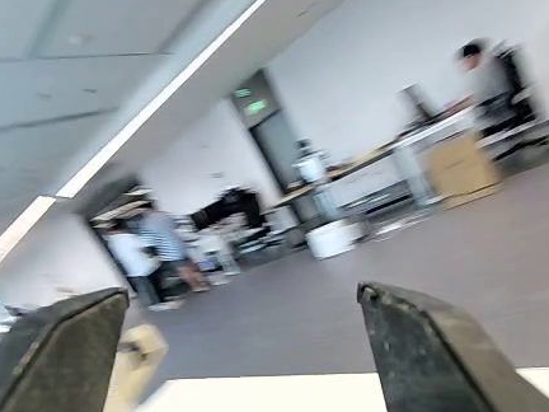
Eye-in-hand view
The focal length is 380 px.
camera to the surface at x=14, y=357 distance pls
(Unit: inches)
2.3 in
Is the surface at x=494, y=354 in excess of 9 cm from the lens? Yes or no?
no
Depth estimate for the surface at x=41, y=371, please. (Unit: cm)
5.8 cm
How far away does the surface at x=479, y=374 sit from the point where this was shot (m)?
0.058 m
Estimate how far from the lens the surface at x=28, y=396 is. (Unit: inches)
2.2 in
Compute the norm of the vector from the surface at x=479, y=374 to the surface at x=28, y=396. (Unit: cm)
7.0 cm
